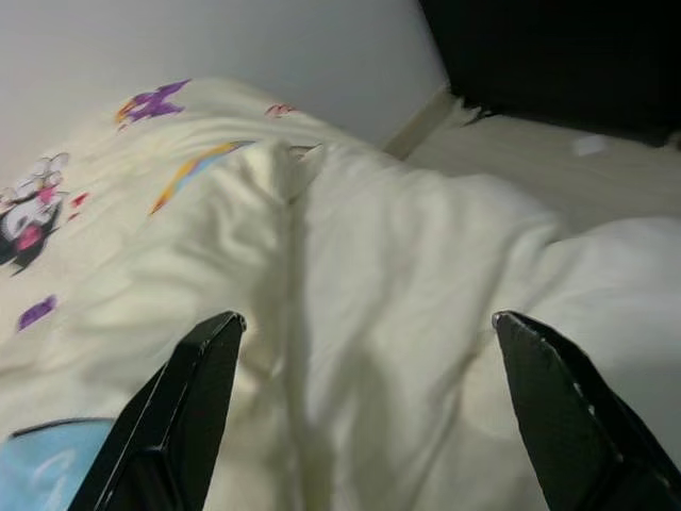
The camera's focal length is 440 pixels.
Query: hey which is further back, point (153, 468) or point (376, 33)
Result: Point (376, 33).
Query: how much further is point (303, 85) than point (530, 307) from the cam
In cm, please. Roughly is fine. Don't use digits.
Result: Sixty-nine centimetres.
Query: which one is more distant point (253, 394) or point (605, 404)
Result: Point (253, 394).
Query: How far is point (346, 480) from me, looking through this camera? In cm, please. Roughly is fine. Don't use digits.
Result: Fourteen centimetres.
Query: How far apart are point (253, 394) and point (530, 307) in real space, point to point? In cm, please. Roughly is fine. Don't use digits.
Result: Eleven centimetres.
